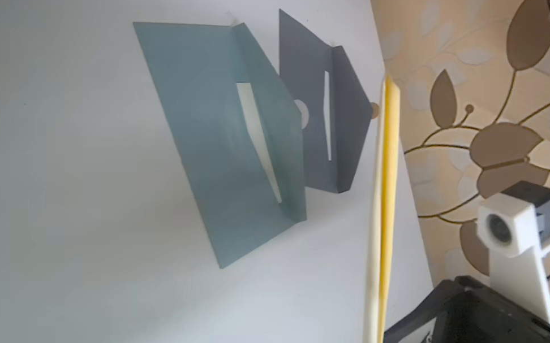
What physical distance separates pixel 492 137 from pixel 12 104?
669 mm

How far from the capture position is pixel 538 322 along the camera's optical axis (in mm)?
213

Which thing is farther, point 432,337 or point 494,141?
point 494,141

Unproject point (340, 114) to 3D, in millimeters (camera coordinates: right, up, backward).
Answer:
(98, 76, -540)

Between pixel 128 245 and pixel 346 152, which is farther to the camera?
pixel 346 152

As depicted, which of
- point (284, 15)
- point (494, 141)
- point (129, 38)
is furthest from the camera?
point (494, 141)

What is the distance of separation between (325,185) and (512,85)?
41.4cm

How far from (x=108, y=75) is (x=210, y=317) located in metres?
0.205

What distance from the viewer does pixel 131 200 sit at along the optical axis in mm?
333

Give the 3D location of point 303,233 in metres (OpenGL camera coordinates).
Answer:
(0.038, -0.069, -0.458)

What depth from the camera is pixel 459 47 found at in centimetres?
67.3

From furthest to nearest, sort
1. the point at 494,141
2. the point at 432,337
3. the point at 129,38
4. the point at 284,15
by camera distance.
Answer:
the point at 494,141
the point at 284,15
the point at 129,38
the point at 432,337

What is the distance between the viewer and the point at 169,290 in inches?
13.35

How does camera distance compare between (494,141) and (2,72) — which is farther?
(494,141)

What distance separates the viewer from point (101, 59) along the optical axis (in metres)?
0.340

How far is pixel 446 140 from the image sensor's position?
705mm

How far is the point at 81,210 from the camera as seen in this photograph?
1.013 ft

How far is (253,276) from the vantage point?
39.7cm

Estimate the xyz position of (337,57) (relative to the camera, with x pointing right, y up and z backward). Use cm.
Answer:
(9.8, 16.2, -56.6)

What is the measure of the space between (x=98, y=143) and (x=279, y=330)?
234mm

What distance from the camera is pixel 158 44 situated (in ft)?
1.233

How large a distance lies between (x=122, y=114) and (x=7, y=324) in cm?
14.9

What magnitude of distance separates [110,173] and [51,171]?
0.036 meters
